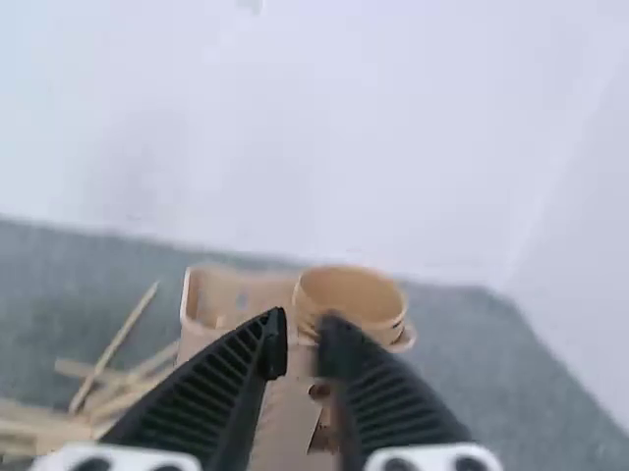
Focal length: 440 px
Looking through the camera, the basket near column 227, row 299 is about 31cm away.
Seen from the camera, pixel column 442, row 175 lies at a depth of 66cm.
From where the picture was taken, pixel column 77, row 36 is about 50cm away.
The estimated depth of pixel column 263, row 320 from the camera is 13cm.
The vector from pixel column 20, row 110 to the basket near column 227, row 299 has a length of 40cm.
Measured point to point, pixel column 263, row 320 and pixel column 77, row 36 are 52cm apart.
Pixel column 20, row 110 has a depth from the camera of 52cm.
